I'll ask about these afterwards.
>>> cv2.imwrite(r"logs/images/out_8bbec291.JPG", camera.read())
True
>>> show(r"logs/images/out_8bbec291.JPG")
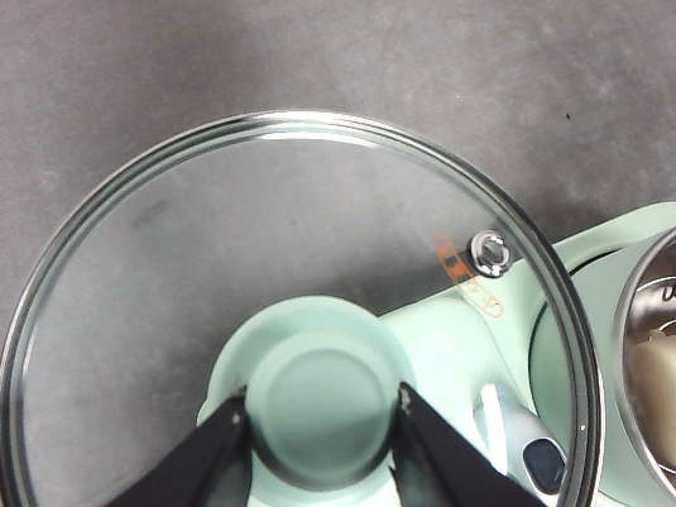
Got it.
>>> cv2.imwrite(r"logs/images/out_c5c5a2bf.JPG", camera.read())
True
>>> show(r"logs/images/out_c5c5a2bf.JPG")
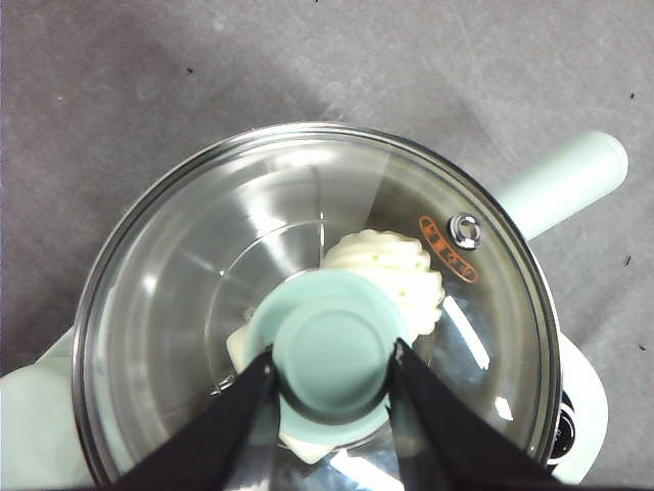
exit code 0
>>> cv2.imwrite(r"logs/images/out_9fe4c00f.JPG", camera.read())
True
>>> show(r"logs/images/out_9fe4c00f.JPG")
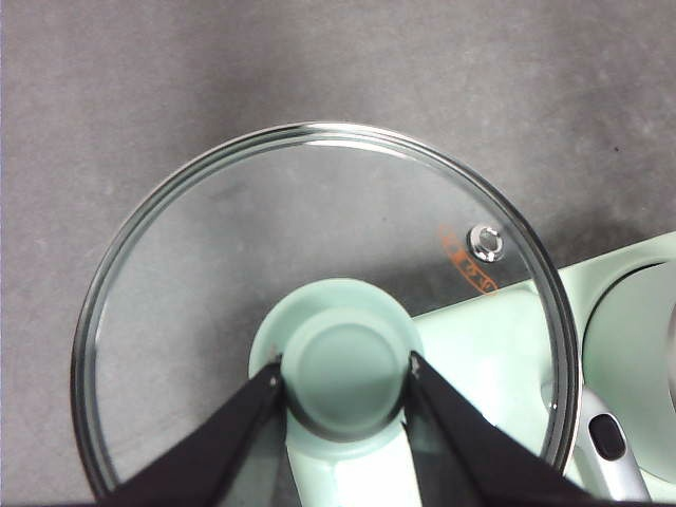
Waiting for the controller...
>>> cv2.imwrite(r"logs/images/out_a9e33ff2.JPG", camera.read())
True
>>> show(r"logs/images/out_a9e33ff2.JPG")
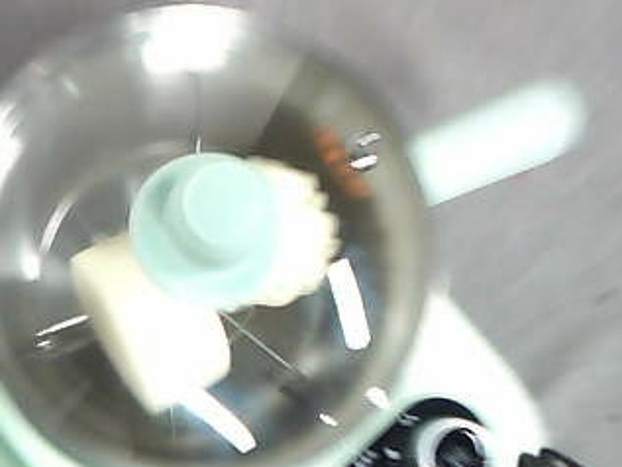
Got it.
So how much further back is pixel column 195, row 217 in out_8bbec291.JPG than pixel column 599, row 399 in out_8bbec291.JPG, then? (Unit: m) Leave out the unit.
0.235

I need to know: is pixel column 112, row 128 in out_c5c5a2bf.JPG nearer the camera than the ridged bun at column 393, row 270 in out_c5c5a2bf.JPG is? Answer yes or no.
no

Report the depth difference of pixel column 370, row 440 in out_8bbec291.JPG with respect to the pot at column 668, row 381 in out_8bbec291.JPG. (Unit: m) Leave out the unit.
-0.178

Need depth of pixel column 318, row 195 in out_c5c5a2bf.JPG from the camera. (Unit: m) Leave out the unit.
0.187

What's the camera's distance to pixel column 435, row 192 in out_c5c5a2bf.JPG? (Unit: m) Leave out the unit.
0.177

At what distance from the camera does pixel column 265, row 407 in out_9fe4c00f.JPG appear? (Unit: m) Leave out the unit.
0.094

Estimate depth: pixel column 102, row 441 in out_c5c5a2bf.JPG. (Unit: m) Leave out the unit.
0.146

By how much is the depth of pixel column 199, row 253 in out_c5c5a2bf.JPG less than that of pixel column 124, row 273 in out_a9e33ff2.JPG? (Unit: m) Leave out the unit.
0.109

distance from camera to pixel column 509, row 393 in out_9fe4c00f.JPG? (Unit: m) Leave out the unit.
0.297

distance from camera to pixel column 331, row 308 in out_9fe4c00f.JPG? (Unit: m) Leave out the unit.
0.117

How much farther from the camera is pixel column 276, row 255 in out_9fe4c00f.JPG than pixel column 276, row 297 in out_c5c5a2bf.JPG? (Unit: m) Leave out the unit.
0.252

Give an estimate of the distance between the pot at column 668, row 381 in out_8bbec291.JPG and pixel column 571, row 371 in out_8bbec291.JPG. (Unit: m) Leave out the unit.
0.164

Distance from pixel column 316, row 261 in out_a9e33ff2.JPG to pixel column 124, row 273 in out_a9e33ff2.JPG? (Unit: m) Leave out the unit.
0.066

